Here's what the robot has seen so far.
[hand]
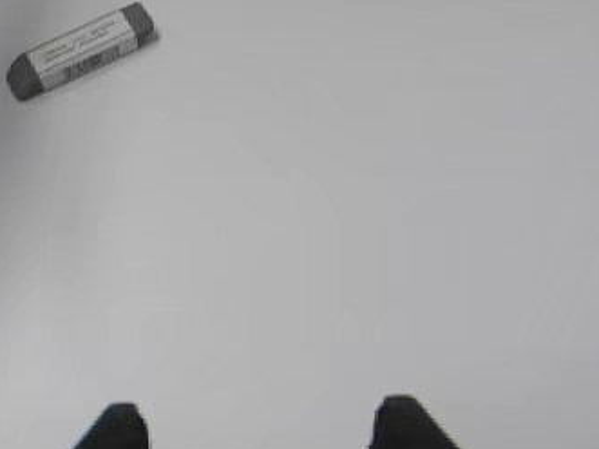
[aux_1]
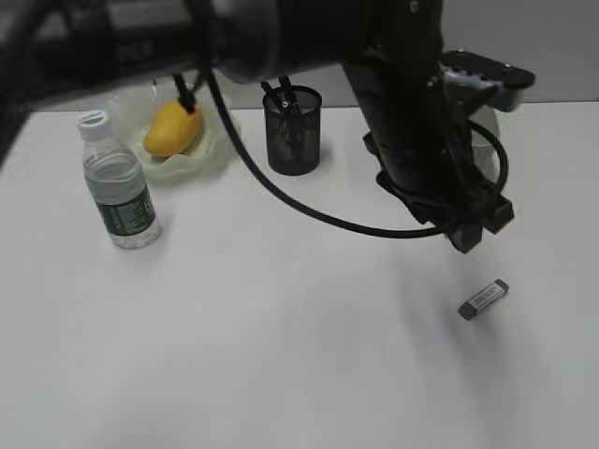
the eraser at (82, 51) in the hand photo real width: 1.8 cm
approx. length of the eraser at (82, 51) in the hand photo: 6.6 cm
